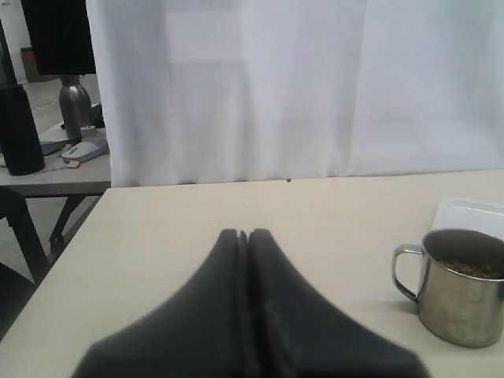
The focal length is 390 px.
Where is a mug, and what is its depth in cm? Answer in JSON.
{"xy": [459, 305], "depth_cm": 33.3}
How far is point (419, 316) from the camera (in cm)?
38.0
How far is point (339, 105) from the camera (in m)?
0.630
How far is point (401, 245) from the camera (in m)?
0.481
